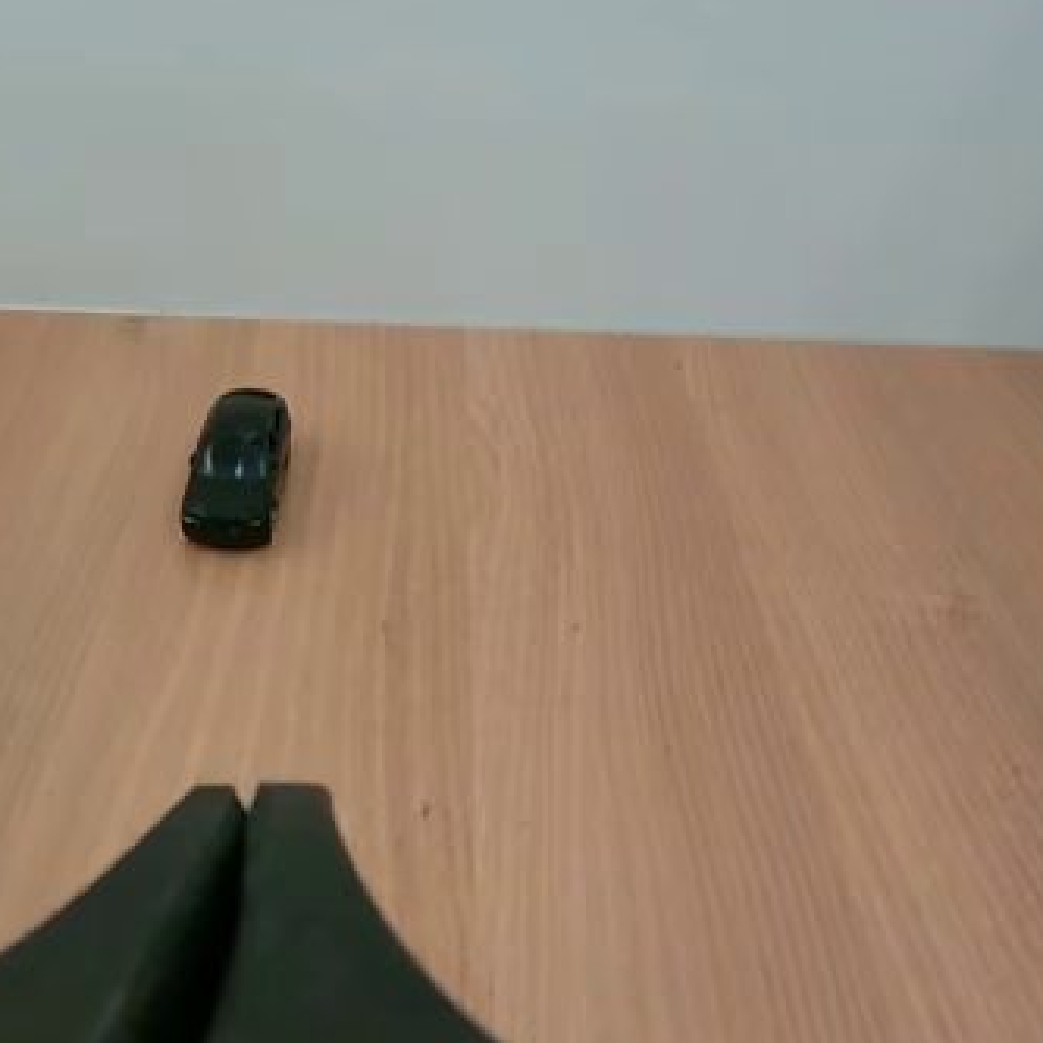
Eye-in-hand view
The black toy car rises 0.021 m from the work surface.
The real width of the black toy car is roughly 0.029 m.
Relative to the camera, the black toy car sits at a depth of 0.372 m.
